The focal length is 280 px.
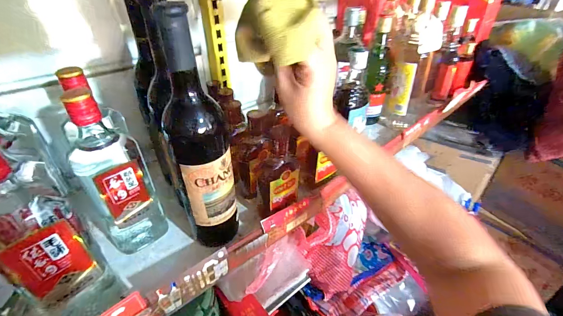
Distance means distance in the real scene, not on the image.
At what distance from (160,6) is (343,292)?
73.8 centimetres

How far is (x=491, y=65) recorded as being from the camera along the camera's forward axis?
2.762ft

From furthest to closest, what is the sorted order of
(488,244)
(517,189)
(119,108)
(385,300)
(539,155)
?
1. (385,300)
2. (517,189)
3. (539,155)
4. (119,108)
5. (488,244)

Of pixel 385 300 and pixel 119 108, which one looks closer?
pixel 119 108

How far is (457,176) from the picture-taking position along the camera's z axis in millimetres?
956

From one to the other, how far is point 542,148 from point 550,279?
445mm

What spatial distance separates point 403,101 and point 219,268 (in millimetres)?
523

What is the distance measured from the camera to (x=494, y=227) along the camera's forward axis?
97.6cm

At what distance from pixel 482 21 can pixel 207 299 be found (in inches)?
40.88

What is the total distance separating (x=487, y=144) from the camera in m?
0.886

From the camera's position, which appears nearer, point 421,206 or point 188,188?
point 421,206

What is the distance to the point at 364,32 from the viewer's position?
739 mm

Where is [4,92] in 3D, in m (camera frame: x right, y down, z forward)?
(-0.403, -0.095, 0.405)

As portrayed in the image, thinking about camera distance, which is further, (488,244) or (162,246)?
(162,246)

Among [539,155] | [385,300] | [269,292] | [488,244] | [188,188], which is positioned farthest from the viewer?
[385,300]

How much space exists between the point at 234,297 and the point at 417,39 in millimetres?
595

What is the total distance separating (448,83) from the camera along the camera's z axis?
74.7 cm

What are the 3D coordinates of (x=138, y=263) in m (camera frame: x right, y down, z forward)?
(-0.209, 0.154, 0.406)

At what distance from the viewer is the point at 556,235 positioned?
82.8 cm

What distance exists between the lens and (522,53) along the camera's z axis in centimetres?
88.3

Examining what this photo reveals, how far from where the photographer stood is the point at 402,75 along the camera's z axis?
615 millimetres

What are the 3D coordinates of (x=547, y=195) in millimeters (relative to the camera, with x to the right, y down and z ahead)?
(769, 109, 805)

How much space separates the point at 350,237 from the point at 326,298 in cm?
16.8
